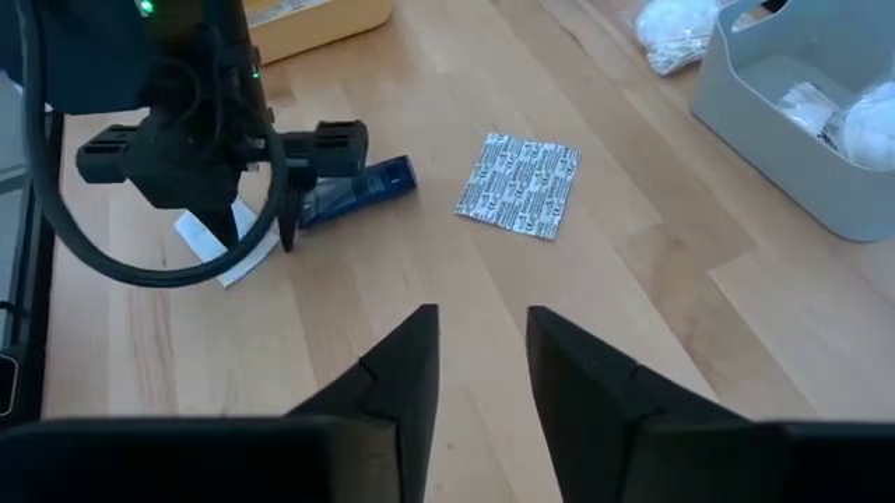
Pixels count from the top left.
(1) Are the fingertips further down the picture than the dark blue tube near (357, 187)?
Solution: yes
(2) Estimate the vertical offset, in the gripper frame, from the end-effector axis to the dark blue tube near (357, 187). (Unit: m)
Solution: down by 0.026 meters
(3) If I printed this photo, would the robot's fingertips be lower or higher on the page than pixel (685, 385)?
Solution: higher
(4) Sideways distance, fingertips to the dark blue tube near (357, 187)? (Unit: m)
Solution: left by 0.082 meters
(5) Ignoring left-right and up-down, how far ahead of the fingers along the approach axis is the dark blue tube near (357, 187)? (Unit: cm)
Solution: about 26.3 centimeters
